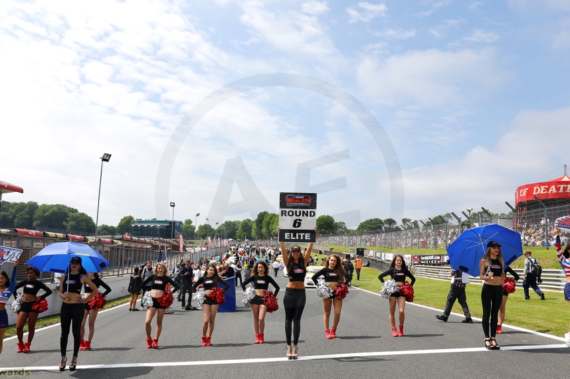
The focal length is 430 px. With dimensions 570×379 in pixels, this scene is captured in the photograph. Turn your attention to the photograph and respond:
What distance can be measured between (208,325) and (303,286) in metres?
2.43

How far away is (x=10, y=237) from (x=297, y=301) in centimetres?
997

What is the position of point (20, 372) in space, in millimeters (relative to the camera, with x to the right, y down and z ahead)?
(-4289, 2981, 6932)

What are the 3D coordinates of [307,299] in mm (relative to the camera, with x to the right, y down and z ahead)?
(1053, 5078, 19956)

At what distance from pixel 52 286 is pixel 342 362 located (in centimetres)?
1302

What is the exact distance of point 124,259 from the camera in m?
25.9

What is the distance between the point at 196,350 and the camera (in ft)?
28.2

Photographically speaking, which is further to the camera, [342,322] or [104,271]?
[104,271]

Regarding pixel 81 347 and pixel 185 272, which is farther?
pixel 185 272

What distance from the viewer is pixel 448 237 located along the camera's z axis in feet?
116

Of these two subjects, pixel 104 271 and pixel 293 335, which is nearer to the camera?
pixel 293 335

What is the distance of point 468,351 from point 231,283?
9.97m

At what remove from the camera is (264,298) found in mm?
9702

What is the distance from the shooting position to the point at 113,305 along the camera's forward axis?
18832 mm

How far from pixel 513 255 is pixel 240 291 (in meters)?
18.2

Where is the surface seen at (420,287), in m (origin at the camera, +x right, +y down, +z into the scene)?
(8.31, 6.04, 26.55)

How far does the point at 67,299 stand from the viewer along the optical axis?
7.09 m

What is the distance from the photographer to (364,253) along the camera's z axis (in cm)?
5818

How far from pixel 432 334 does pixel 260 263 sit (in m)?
4.20

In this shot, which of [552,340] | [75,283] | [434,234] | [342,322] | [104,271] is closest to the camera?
[75,283]

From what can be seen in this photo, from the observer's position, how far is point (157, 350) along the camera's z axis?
8544 mm

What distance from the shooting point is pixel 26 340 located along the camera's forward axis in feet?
33.1

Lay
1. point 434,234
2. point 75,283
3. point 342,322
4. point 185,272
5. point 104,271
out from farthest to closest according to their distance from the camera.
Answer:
point 434,234 > point 104,271 > point 185,272 > point 342,322 > point 75,283
